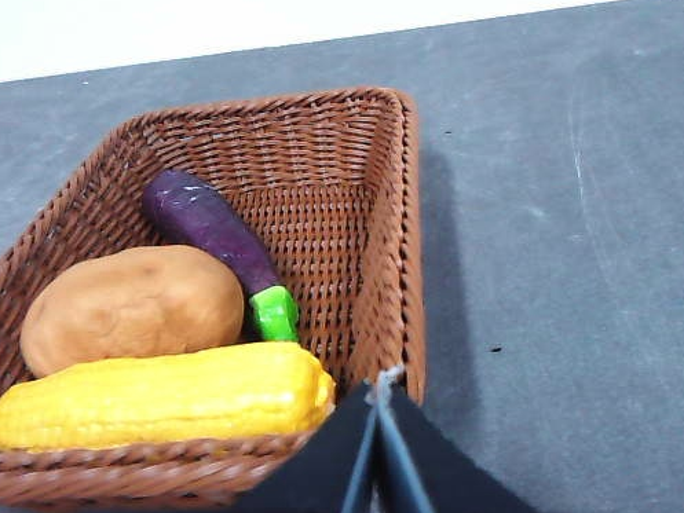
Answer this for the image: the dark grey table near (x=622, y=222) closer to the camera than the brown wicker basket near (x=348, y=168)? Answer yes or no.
yes
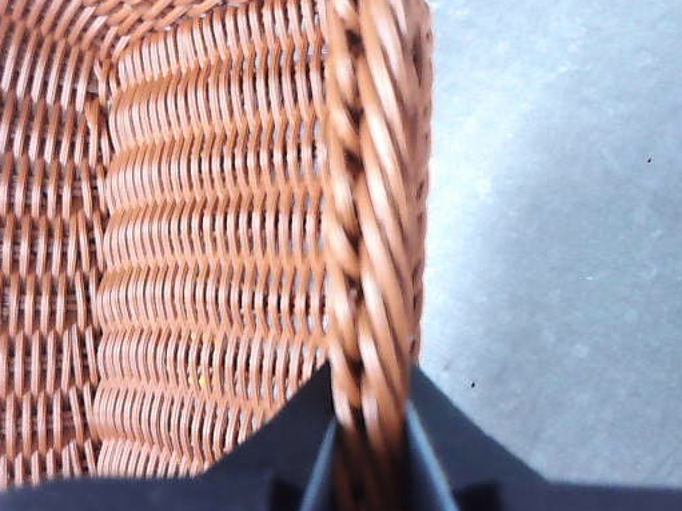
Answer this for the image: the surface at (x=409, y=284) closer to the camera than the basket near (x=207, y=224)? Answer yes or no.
yes
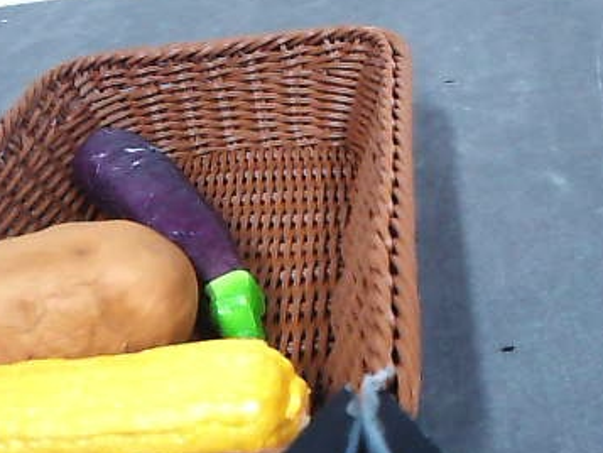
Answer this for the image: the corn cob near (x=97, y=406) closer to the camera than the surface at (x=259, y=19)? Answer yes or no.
yes
